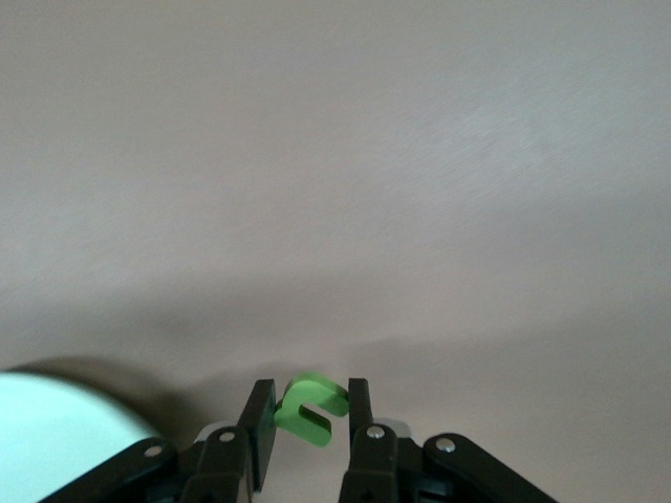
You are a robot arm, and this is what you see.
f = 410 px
does the camera sit more than 30 cm from the spot at pixel (298, 133)
Reply YES or NO.

NO

From the spot at pixel (215, 477), how far is the spot at pixel (260, 41), in centimetres? Tell me briefly.

About 19.6 cm.

Measure how much further back the spot at pixel (506, 80) is relative to the spot at pixel (215, 477). Answer in centimetres. Tell me briefly.

By about 11.3 cm.

The spot at pixel (506, 80) to the spot at pixel (282, 474), how far, in centimetres? Answer in a sentence.

It's about 23.8 cm.

I want to know how far the spot at pixel (260, 41) is from the camera. Answer in centimetres. Tell me briefly.

Roughly 20.6 cm.

What's the depth to the spot at pixel (160, 264), in centimetres? Tell me briefly.

Approximately 21.3 cm.

Can you tell how far the spot at pixel (282, 474) is from the camera, in centimetres? Tell me briefly.

About 21.8 cm.

Depth estimate for the spot at pixel (56, 447), please. Answer in centimetres. Tell me briefly.

Roughly 21.1 cm.

